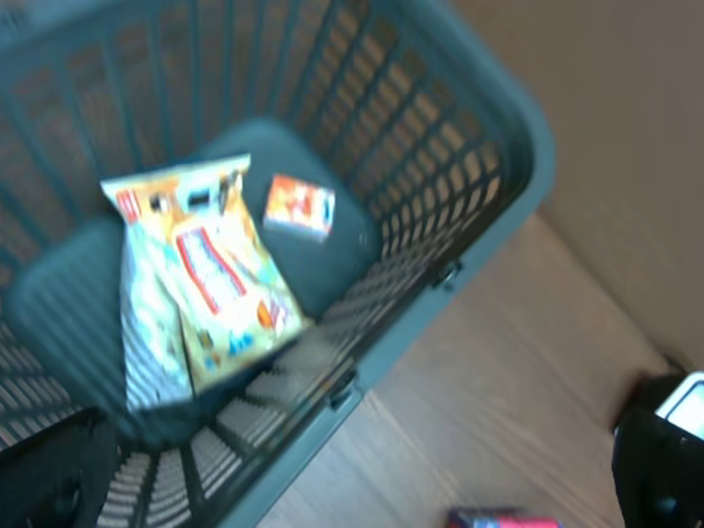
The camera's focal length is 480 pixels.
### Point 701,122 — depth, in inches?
Looks like 19.3 inches.

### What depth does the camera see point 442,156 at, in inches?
17.2 inches or so.

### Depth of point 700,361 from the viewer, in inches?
About 26.6 inches.

